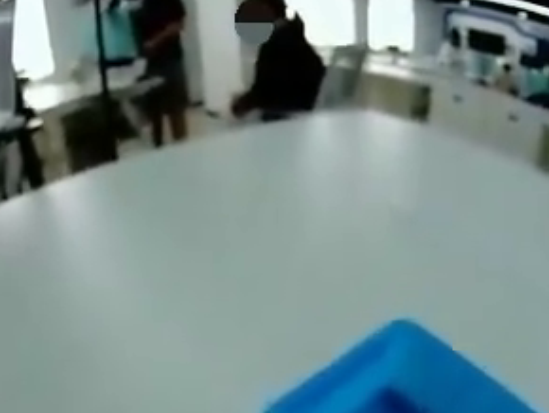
### What depth would a depth sensor at the camera report for the spot at (375, 376)?
About 23.2 centimeters.

### What depth would a depth sensor at the camera report for the spot at (449, 383)?
About 21.0 centimeters.

### What depth would a depth sensor at the camera report for the spot at (447, 323)?
About 31.9 centimeters.

### What depth would a depth sensor at the camera report for the spot at (470, 76)?
About 459.9 centimeters.

### What depth would a depth sensor at the camera report for the spot at (97, 63)?
About 156.2 centimeters.

### What depth would a depth sensor at the camera report for the spot at (207, 78)?
About 402.8 centimeters.

